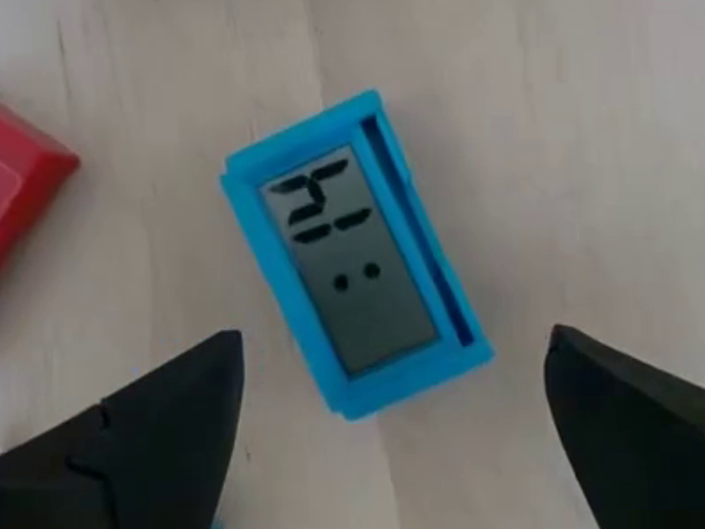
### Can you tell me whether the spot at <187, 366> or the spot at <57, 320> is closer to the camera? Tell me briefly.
The spot at <187, 366>, it seems.

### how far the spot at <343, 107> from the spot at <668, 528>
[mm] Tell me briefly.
Best guess: 89 mm.

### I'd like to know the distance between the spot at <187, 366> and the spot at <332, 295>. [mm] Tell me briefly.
43 mm

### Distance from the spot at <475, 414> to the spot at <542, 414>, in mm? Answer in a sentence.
I'd say 16 mm.

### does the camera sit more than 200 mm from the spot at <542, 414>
No

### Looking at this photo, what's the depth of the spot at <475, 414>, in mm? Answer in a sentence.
That's 137 mm.

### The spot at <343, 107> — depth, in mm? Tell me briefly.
Estimated at 118 mm.

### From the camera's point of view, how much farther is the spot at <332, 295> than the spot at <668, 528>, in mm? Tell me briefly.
By about 51 mm.

